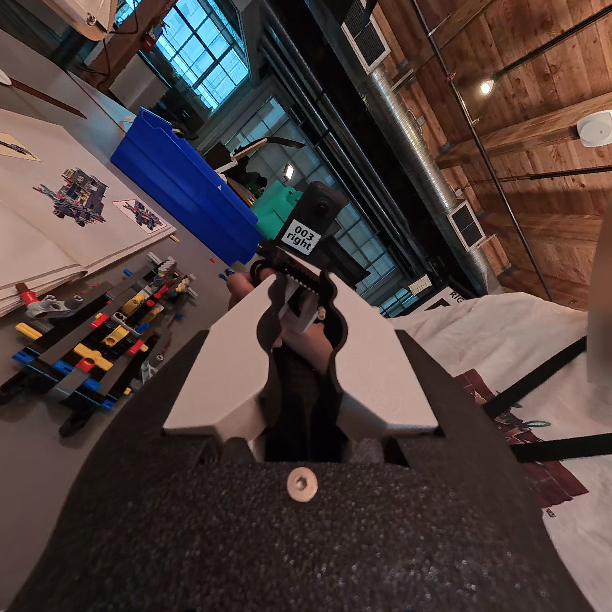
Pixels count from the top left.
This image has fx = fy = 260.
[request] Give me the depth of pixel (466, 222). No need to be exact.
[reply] 3.7 meters
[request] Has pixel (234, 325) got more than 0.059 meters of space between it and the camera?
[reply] Yes
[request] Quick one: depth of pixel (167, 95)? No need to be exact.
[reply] 4.8 meters
